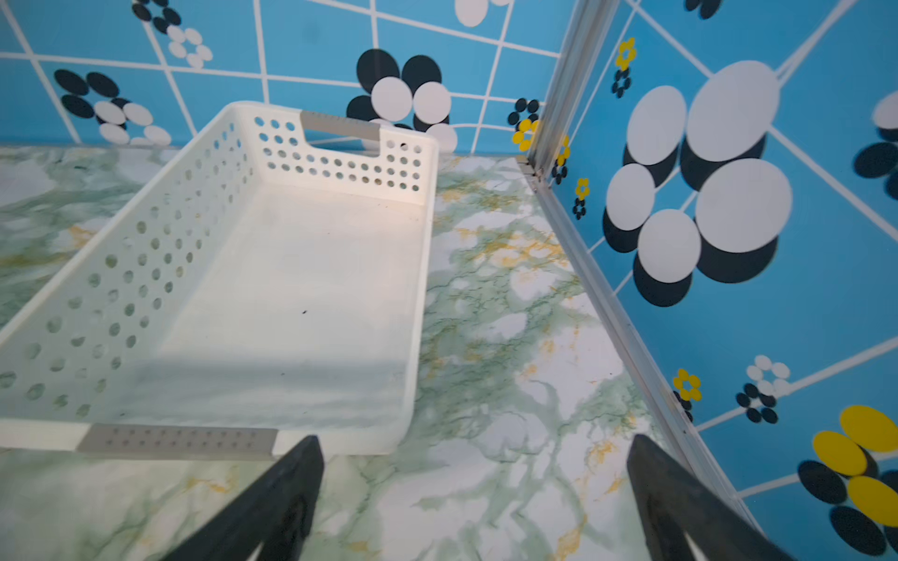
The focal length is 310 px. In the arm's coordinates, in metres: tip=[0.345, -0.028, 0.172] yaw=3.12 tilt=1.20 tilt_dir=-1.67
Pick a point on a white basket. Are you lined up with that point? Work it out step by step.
White basket: at (232, 314)
Where the gripper would land, going straight down: (421, 520)
Error right in the picture: about -0.174 m
Error up in the picture: about 0.126 m
Picture right, in the arm's axes = (cos(yaw), sin(yaw)) = (cos(3.12), sin(3.12)) = (-1.000, 0.022)
Picture up, in the arm's axes = (-sin(yaw), cos(yaw)) = (-0.022, -1.000)
Move = error right * picture right + error up * picture up = -0.174 * (-1.000, 0.022) + 0.126 * (-0.022, -1.000) = (0.171, -0.130) m
New position = tip + move = (0.345, -0.028) + (0.171, -0.130) = (0.516, -0.158) m
Length of the move = sqrt(0.171^2 + (-0.130)^2) = 0.215 m
Lined up (within 0.02 m)? 0.215 >= 0.02, so no
